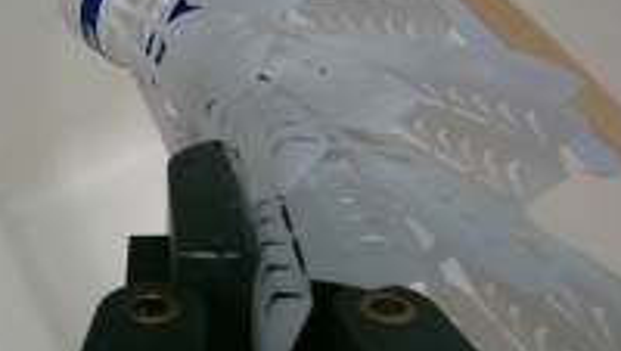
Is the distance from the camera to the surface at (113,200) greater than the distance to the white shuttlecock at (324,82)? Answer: yes
